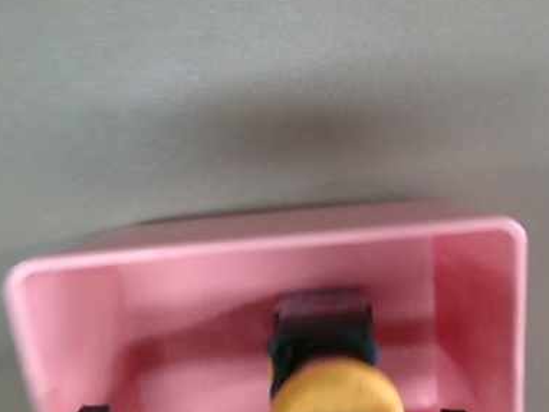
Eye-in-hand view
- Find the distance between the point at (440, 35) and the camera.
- ~8.4 in.
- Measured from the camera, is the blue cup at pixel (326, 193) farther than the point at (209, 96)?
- Not in view.
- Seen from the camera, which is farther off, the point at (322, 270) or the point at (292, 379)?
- The point at (322, 270).
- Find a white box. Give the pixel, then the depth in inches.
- No white box visible.
